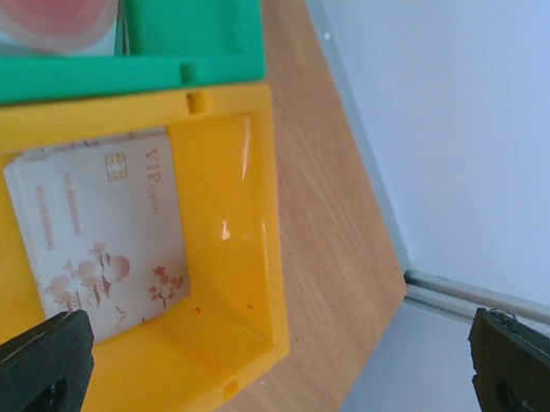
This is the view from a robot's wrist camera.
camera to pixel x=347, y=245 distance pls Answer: Approximately 0.348 metres.
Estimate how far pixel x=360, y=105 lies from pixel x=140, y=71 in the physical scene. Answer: Approximately 0.259 metres.
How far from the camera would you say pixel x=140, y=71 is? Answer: Approximately 0.120 metres.
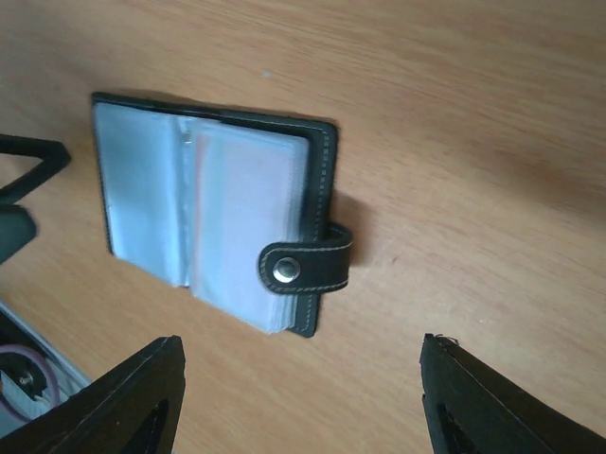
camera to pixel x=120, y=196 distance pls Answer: Approximately 0.217 metres.
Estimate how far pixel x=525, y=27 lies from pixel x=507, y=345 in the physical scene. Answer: Approximately 0.111 metres.
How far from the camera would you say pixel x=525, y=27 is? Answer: Approximately 0.112 metres.
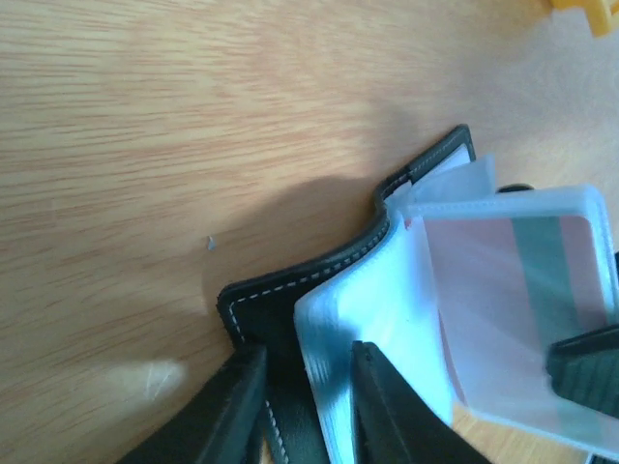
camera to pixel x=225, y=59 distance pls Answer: Approximately 0.095 metres.
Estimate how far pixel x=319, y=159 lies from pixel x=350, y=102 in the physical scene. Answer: Approximately 0.025 metres.
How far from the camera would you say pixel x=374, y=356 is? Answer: Approximately 0.083 metres.
